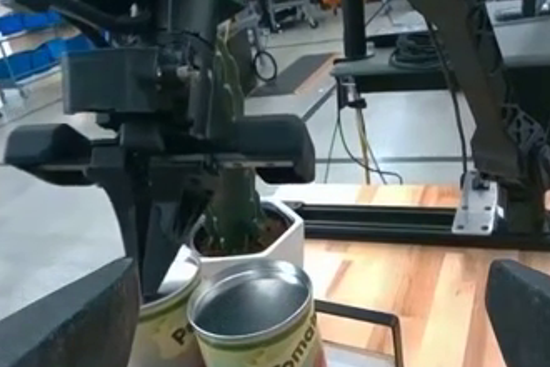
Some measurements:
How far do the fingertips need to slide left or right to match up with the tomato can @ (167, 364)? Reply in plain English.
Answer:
The lateral move that lines the hand up with the tomato can @ (167, 364) is 6.7 centimetres left.
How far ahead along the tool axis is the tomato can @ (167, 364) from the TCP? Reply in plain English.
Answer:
Moving straight along its axis, the tool tip reaches the level of the tomato can @ (167, 364) after 15.9 centimetres.
